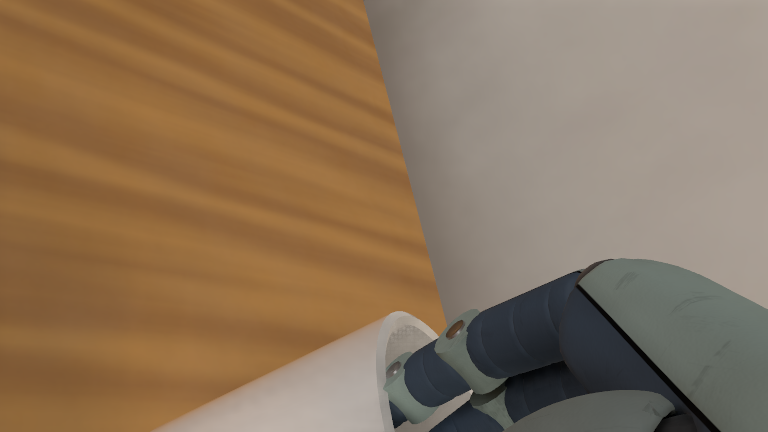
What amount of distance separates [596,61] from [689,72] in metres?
0.122

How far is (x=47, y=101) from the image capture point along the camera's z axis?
373mm

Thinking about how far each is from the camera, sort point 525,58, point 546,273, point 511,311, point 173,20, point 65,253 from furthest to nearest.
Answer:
point 525,58 > point 546,273 > point 173,20 > point 65,253 > point 511,311

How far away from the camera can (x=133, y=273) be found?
1.182 ft

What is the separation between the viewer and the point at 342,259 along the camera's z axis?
1.583 ft

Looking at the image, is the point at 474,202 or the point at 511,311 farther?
the point at 474,202

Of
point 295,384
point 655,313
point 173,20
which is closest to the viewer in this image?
point 655,313

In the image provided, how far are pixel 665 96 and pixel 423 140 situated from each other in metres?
0.373

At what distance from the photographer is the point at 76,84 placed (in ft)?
1.287

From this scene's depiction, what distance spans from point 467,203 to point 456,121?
0.131 metres

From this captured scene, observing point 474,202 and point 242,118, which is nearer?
point 242,118

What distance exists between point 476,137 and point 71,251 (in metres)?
0.708

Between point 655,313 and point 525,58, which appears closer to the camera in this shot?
point 655,313

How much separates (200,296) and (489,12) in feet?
2.480

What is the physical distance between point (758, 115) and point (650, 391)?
0.730 m

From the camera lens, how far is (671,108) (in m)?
0.777

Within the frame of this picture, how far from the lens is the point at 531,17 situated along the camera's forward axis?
94.7 cm

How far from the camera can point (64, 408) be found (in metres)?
0.304

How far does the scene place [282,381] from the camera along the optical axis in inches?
7.11

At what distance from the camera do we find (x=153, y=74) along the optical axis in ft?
1.439

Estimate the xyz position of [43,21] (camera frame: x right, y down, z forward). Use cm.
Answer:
(-19.8, -11.3, 39.7)

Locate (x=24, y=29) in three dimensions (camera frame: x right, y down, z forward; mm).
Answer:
(-202, -105, 385)

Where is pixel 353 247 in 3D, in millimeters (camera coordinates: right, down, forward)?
(-22, 23, 497)
